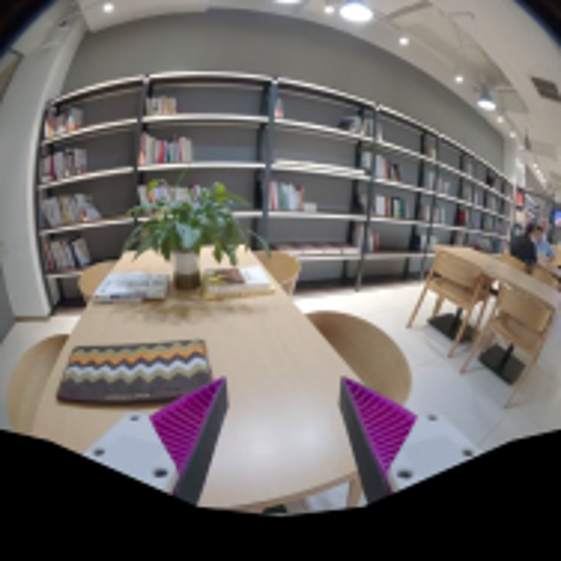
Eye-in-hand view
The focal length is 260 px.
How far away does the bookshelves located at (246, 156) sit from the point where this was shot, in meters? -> around 2.15 m
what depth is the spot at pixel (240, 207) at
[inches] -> around 90 in
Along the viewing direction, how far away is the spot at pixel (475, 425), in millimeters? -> around 1037 mm
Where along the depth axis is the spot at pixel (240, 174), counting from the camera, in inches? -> around 87 in
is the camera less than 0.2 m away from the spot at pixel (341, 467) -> no
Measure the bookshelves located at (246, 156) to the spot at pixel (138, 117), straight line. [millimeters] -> around 1038 mm
